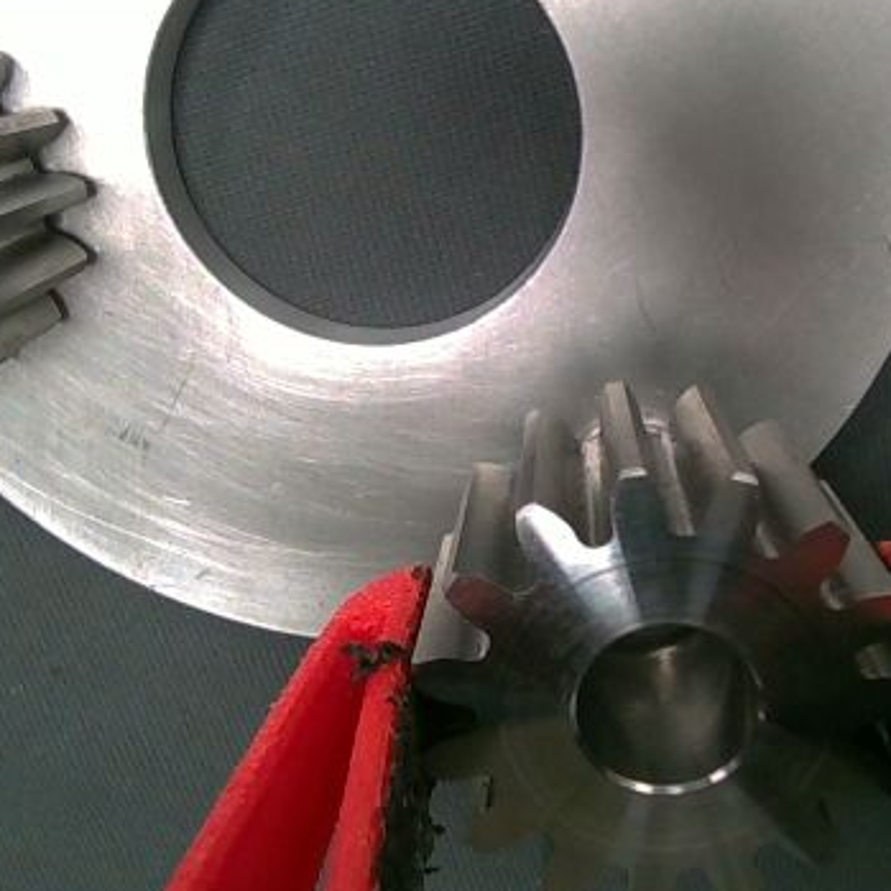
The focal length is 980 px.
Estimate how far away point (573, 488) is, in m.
0.087
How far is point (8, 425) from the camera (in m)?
0.126
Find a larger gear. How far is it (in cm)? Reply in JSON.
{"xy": [662, 682], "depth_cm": 8.3}
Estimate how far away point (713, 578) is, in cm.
7.6
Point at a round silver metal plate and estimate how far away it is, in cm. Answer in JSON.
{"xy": [759, 57], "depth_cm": 11.4}
